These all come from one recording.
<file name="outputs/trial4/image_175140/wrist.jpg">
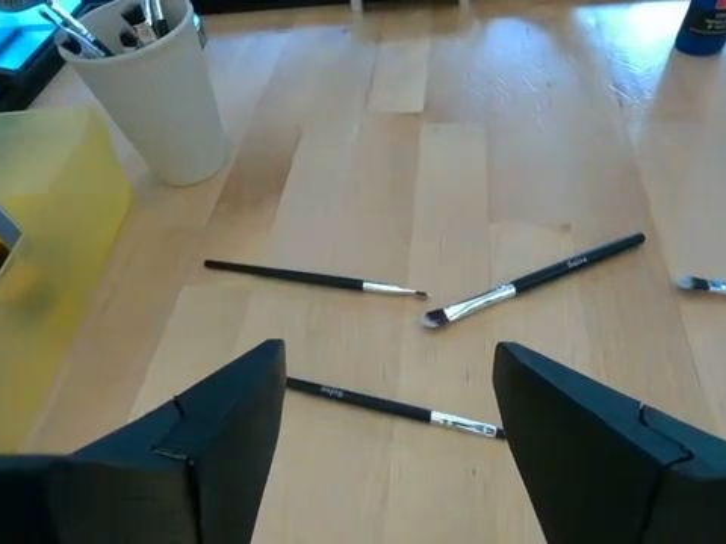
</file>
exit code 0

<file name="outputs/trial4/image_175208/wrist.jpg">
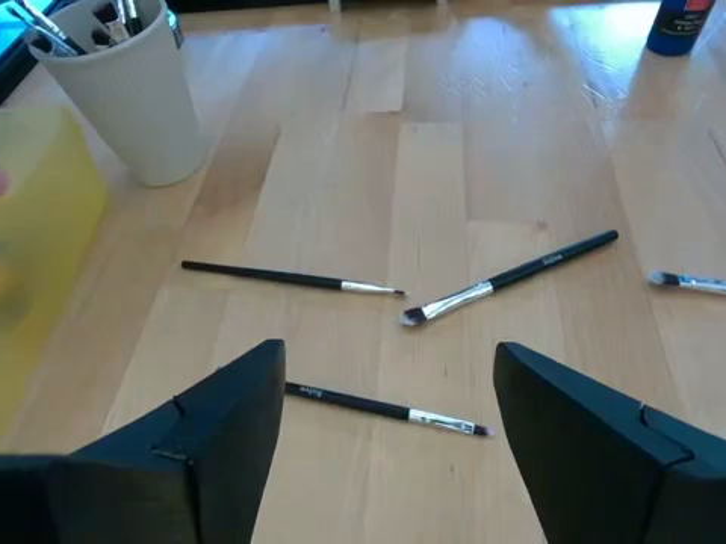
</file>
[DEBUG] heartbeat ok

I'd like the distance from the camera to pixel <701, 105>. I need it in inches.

It's 13.9 in away.

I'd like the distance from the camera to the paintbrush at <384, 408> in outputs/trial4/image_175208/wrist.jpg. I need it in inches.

Looks like 9.3 in.

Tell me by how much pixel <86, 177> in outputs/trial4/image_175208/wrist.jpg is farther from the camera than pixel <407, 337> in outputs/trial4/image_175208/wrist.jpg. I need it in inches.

by 2.5 in

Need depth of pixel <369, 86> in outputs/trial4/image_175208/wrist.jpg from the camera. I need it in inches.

The depth is 16.0 in.

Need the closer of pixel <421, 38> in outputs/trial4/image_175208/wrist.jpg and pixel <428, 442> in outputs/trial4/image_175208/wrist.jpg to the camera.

The nearer one is pixel <428, 442> in outputs/trial4/image_175208/wrist.jpg.

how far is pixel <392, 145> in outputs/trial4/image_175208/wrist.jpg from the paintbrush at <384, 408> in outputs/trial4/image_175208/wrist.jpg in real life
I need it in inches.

7.9 in or so.

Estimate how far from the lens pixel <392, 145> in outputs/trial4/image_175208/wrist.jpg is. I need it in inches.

It's 14.1 in away.

